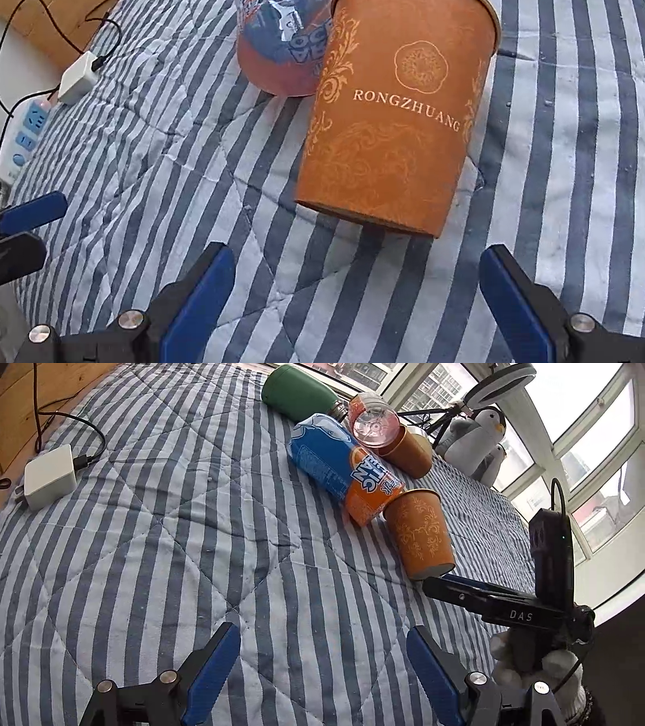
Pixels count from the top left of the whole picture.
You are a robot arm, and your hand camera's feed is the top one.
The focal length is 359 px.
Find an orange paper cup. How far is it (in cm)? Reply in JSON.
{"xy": [400, 102], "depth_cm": 10.3}
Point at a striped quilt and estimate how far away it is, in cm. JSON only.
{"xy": [613, 155], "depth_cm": 12.8}
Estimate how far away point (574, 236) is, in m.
0.120
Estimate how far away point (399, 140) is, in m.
0.102
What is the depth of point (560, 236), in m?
0.122
